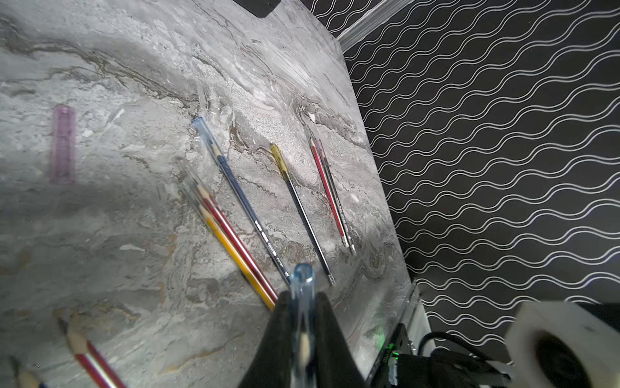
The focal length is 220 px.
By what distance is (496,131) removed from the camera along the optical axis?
49.9 centimetres

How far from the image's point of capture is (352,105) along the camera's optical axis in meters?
0.611

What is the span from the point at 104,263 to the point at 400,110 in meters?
0.690

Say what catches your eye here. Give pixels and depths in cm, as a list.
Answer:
- loose pink cover (63, 144): 13.4 cm
- bluish translucent protective cover (303, 278): 8.9 cm

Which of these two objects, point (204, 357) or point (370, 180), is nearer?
point (204, 357)

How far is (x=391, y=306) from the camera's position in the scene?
441 mm

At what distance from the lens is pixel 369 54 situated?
2.292 feet

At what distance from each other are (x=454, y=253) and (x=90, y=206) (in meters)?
0.682

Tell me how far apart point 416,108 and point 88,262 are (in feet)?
2.278

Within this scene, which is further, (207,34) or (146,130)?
(207,34)

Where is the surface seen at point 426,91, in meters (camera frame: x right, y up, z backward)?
(0.332, 0.238, -0.593)

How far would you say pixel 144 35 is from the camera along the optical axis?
0.195 meters

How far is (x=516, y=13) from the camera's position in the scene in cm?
48.3

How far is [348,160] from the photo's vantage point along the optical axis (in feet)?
1.577

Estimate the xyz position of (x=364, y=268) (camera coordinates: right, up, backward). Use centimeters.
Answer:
(10.8, -14.5, -39.8)

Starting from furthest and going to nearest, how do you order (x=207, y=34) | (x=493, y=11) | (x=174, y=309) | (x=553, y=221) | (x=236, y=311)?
1. (x=493, y=11)
2. (x=553, y=221)
3. (x=207, y=34)
4. (x=236, y=311)
5. (x=174, y=309)

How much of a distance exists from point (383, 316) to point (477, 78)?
554 mm

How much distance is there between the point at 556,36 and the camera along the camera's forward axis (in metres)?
0.444
